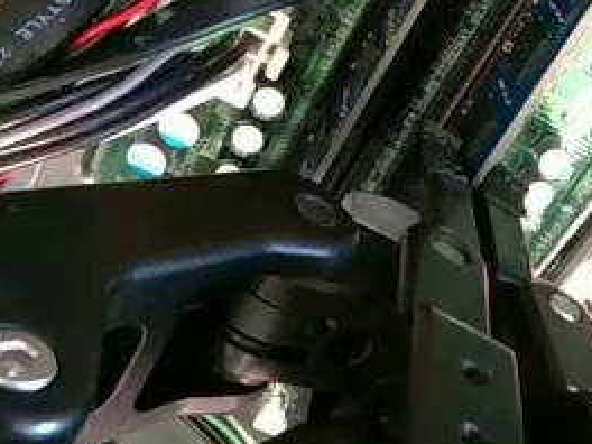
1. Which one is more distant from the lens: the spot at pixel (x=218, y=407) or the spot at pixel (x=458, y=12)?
spot at pixel (x=458, y=12)
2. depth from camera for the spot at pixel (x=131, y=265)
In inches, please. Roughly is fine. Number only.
4
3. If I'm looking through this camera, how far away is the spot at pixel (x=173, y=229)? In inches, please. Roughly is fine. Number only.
4
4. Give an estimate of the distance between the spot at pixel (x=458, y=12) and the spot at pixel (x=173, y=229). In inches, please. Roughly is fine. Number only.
3
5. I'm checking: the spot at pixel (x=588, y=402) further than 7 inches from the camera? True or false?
false
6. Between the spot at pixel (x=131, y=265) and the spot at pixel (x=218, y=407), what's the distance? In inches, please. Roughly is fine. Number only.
1
